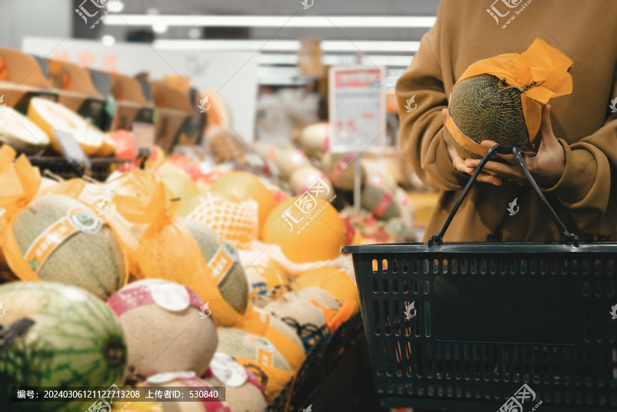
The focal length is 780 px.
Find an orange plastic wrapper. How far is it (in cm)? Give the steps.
Position in the image: (170, 244)
Endpoints: (127, 182), (226, 325)
Apparent span = sqrt((226 - 127)^2 + (325 - 182)^2) = 174 px
Physical span: about 28.1 cm
Depth = focal length * physical span / apparent span = 780 * 28.1 / 174 = 126.0 cm
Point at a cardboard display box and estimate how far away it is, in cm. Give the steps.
Position in the image: (175, 117)
Endpoints: (159, 81), (188, 145)
Apparent span = sqrt((188 - 159)^2 + (145 - 81)^2) = 70 px
Physical span: about 20.7 cm
Depth = focal length * physical span / apparent span = 780 * 20.7 / 70 = 230.7 cm
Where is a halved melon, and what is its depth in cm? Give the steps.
Position in the image: (64, 123)
Endpoints: (29, 105), (102, 145)
Apparent span = sqrt((102 - 29)^2 + (145 - 105)^2) = 83 px
Physical span: about 17.3 cm
Depth = focal length * physical span / apparent span = 780 * 17.3 / 83 = 162.6 cm
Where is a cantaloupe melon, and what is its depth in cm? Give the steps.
Position in the image: (66, 246)
Endpoints: (14, 220), (127, 276)
Apparent span = sqrt((127 - 14)^2 + (276 - 220)^2) = 126 px
Physical span: about 19.1 cm
Depth = focal length * physical span / apparent span = 780 * 19.1 / 126 = 118.2 cm
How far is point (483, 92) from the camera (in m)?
1.058
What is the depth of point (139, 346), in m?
1.086
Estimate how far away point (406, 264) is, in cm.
101.8
